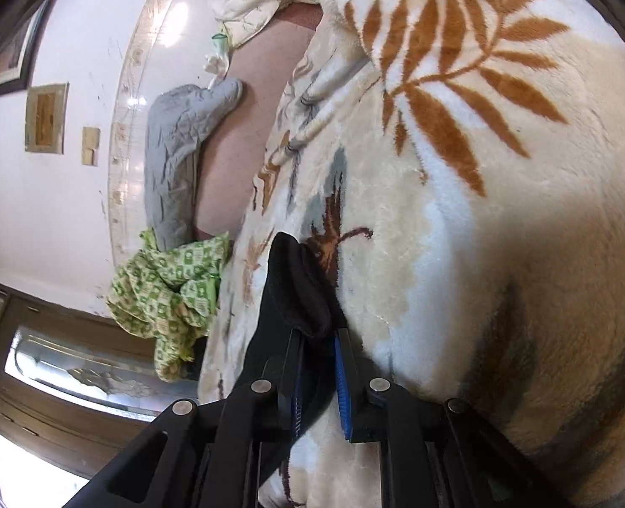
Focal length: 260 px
Between pixel x=225, y=161 and the black pants near x=298, y=282, the one that lies farther from the camera is pixel x=225, y=161.
The camera is separated from pixel x=434, y=403 by 2.6 in.
Of pixel x=250, y=416 and pixel x=339, y=231, nearest the camera position is pixel x=250, y=416.
Along the camera's viewing axis, pixel x=143, y=343 is 47.7 in out.
In the depth comparison of pixel x=400, y=324 and pixel x=464, y=217, the closer one is pixel x=464, y=217.
